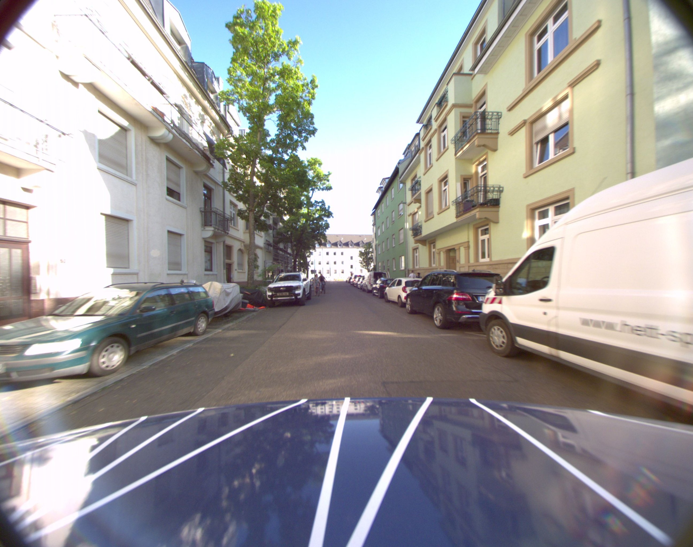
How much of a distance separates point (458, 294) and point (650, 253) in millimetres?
3997

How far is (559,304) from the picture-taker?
132 inches

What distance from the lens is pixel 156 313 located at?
5497 mm

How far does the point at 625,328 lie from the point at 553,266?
1271 millimetres

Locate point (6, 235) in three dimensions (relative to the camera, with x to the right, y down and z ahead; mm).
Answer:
(-8128, -971, 5785)

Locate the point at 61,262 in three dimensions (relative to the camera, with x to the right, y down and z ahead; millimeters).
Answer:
(-7826, -360, 6643)

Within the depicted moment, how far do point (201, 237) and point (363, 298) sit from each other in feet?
36.5

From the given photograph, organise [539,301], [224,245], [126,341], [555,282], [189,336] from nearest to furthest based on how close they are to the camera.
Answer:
[555,282] → [539,301] → [126,341] → [189,336] → [224,245]

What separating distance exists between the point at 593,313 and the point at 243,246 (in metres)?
20.9

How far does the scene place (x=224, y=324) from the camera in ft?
29.6

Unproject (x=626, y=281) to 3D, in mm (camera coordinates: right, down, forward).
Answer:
(2982, 54, 2601)

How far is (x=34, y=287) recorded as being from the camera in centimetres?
617

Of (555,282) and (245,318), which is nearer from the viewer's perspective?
(555,282)

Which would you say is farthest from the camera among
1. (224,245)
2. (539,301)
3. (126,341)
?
(224,245)

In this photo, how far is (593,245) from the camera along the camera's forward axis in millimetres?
2985

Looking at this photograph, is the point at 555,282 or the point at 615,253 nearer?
the point at 615,253

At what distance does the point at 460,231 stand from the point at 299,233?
21.9 meters

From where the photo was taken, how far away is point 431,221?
52.7ft

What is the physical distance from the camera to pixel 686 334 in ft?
6.93

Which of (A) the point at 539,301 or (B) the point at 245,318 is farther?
(B) the point at 245,318

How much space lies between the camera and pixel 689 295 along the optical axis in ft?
6.99

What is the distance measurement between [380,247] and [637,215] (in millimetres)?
38092

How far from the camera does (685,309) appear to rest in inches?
84.3
